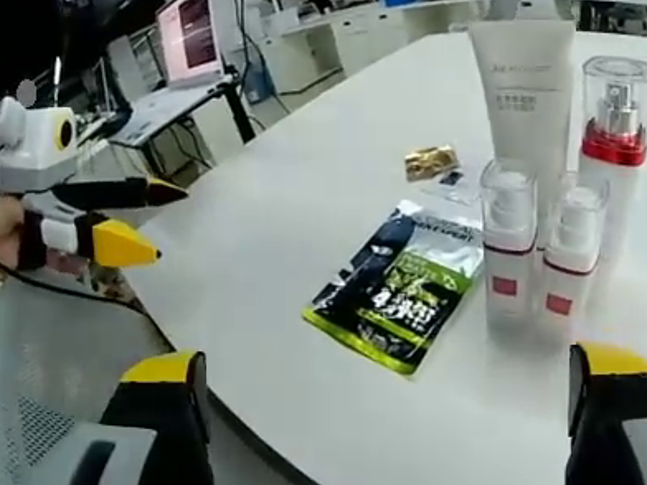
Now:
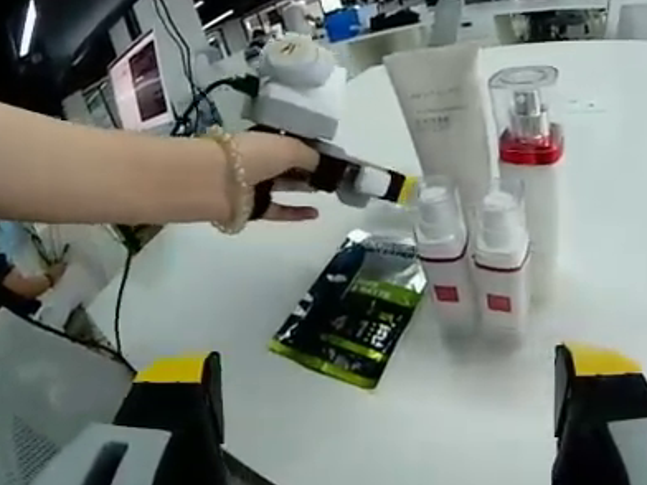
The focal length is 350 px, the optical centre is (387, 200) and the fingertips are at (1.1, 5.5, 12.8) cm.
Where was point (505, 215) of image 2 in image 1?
[586, 214]
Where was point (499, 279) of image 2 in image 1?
[564, 280]
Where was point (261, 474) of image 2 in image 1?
[276, 449]
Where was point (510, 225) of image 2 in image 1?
[590, 225]
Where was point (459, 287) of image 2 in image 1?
[519, 282]
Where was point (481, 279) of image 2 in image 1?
[544, 277]
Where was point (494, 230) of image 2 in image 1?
[571, 228]
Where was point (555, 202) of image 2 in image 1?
[629, 205]
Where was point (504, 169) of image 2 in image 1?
[584, 163]
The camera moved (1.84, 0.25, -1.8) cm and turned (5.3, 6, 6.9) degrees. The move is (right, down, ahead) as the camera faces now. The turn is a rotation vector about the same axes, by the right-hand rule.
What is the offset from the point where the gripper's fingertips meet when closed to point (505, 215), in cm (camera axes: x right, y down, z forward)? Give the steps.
In image 1: (586, 214)
Lens distortion: too large to triangulate
Depth by eye ≈ 16.7 cm
Right of the camera ≈ 5.9 cm
Down from the camera ≈ 0.7 cm
From the fingertips = (right, down, depth) - fingertips = (5.9, 0.7, 16.7) - (1.1, 5.5, 12.8) = (4.8, -4.8, 3.9) cm
Would the fingertips close on that exact spot? no
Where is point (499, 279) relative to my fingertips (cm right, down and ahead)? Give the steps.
In image 1: (564, 280)
Lens distortion: too large to triangulate
Depth by eye ≈ 18.4 cm
Right of the camera ≈ 6.2 cm
Down from the camera ≈ 4.4 cm
From the fingertips = (right, down, depth) - fingertips = (6.2, 4.4, 18.4) - (1.1, 5.5, 12.8) = (5.1, -1.1, 5.6) cm
Would the fingertips close on that exact spot? no
